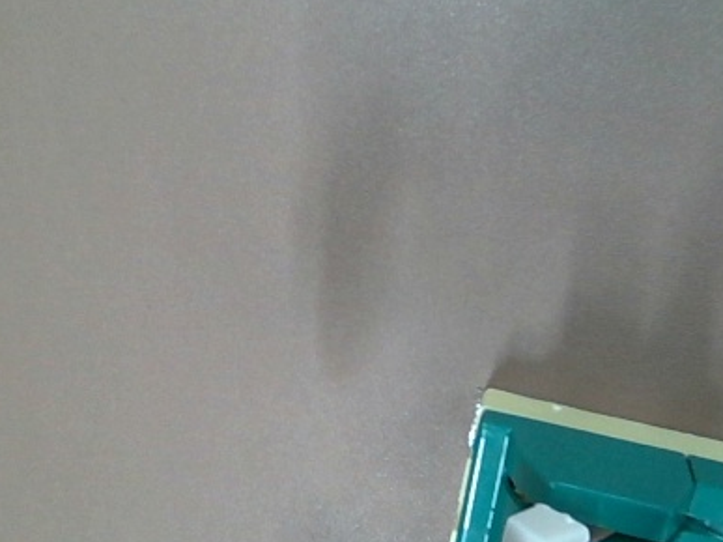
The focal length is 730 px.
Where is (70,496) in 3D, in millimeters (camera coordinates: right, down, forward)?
(-96, 75, 242)

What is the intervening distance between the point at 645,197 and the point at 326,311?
92mm

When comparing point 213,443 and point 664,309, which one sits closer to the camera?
point 664,309

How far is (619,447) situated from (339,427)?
8.2 centimetres

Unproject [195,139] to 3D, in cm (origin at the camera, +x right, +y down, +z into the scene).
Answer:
(-4.7, -3.7, 21.1)

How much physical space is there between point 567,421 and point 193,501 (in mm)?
122

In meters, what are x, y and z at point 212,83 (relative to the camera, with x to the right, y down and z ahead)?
(-0.041, -0.052, 0.207)

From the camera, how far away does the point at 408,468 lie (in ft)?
0.681

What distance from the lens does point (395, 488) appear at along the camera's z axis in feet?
0.688

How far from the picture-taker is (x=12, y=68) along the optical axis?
224mm

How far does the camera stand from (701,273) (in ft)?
0.587

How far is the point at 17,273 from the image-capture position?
235 mm

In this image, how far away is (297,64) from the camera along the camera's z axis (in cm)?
20.0

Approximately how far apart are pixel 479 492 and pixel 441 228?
0.229 feet

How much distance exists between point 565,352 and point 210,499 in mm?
120

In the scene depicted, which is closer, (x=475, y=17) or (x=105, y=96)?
(x=475, y=17)

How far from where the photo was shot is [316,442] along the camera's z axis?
8.44 inches

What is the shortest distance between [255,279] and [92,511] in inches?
3.94

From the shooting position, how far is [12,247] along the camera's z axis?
234 millimetres

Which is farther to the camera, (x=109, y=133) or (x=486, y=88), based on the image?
(x=109, y=133)

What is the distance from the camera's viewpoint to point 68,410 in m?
0.237
